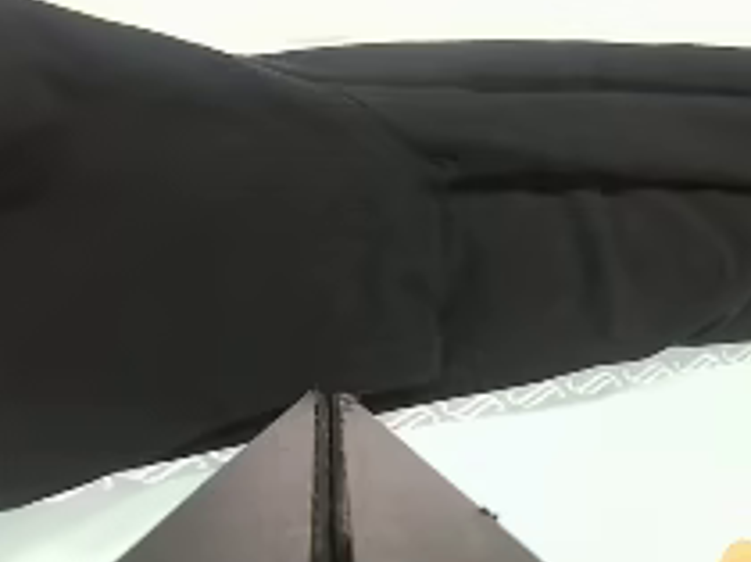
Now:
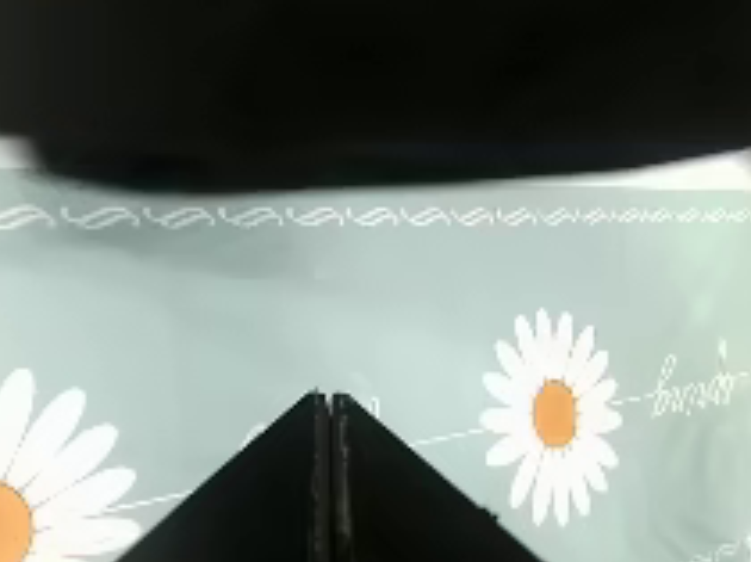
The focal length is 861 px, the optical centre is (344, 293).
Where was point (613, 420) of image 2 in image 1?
out of view
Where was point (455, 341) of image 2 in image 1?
[629, 519]
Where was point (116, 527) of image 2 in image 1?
out of view
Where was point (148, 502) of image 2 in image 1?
out of view
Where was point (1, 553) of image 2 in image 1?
out of view
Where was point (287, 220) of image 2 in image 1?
[445, 418]
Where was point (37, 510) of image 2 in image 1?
out of view
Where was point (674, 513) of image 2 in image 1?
out of view
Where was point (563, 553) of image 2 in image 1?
out of view
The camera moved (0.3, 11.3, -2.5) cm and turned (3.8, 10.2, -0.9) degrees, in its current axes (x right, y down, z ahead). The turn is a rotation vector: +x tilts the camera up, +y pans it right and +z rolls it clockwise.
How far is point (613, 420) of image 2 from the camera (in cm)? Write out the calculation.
Same point in image 1: out of view, so can't triangulate
Estimated depth ≈ 51.8 cm
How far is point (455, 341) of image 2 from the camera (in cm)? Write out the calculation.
Same point in image 1: (629, 519)
Lens distortion: small
Corrected for the turn = (629, 519) rotated by (-3.8, -10.2, 0.9) degrees = (467, 574)
Parallax in y = 574 − 341 = 233 px
Pixels from centre = 574 − 293 = 281 px
Depth = (focal length × move down − pixels from centre × move ahead) ÷ parallax = (861 × 11.3 − 281 × (-2.5)) ÷ 233 = (9729.3 − (-702.5)) ÷ 233 = 10431.8 ÷ 233 = 44.8 cm
